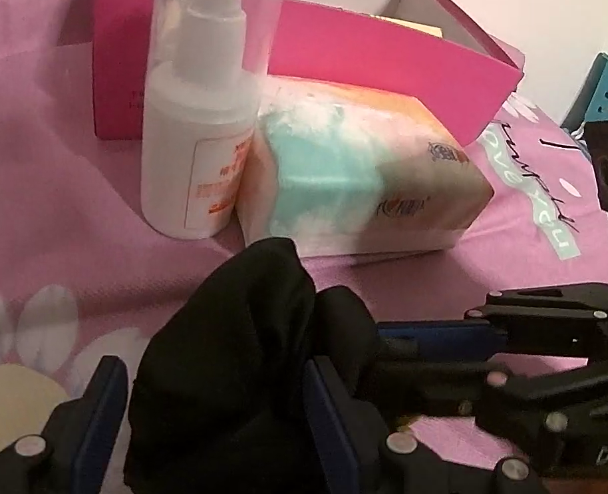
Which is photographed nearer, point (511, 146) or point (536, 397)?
point (536, 397)

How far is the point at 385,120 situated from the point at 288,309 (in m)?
0.116

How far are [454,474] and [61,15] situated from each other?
0.381 meters

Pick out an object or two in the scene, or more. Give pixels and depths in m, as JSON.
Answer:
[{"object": "soft tissue pack", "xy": [350, 178], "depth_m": 0.157}, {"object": "black fabric scrunchie", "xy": [229, 351], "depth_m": 0.107}, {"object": "white pump bottle", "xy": [197, 126], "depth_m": 0.135}, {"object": "open pink box", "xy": [362, 39], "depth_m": 0.199}]

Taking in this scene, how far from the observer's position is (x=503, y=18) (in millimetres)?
500

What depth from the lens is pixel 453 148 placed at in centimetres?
20.1

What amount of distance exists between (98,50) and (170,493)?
7.18 inches

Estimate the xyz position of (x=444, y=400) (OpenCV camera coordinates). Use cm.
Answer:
(4.4, 4.5, 11.3)

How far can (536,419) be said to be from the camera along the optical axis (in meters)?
0.092

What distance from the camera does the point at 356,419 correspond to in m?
0.085

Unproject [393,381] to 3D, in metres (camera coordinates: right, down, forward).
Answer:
(0.028, 0.040, 0.118)

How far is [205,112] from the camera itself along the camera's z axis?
0.434 feet

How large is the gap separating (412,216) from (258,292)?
100 millimetres

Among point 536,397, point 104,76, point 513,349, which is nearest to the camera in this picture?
point 536,397

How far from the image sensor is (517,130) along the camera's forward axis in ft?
1.341

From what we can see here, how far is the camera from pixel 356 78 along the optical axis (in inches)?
8.69

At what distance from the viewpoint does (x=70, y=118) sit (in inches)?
8.01

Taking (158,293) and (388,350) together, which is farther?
(158,293)
